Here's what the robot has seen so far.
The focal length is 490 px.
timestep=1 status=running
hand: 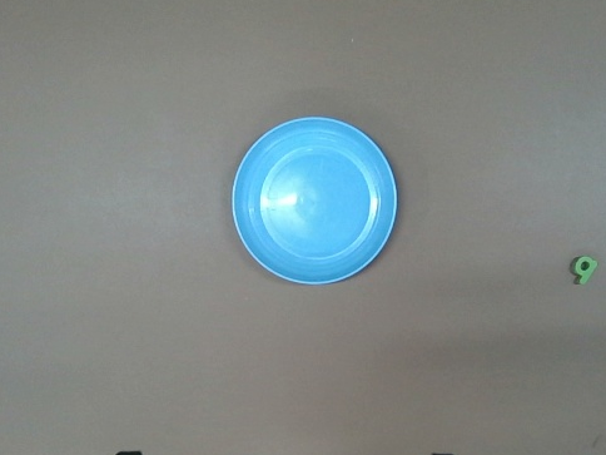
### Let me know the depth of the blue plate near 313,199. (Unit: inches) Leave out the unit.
23.8

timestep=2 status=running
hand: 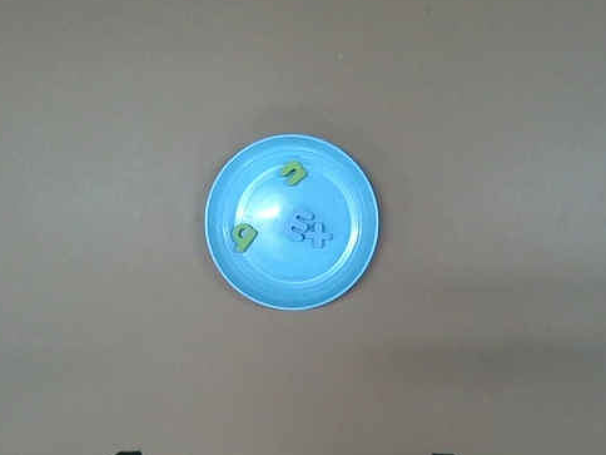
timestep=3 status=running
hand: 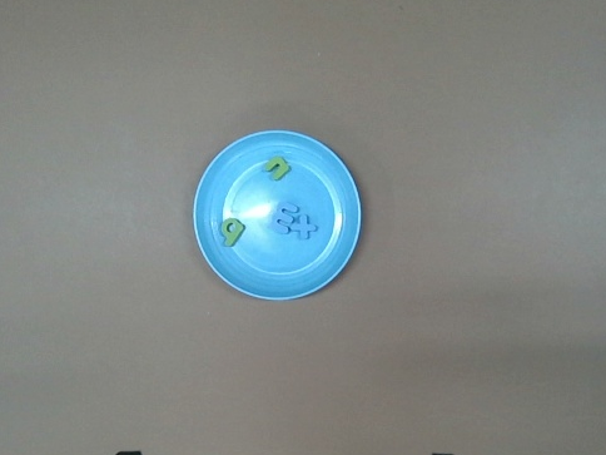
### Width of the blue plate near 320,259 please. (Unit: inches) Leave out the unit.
7.9

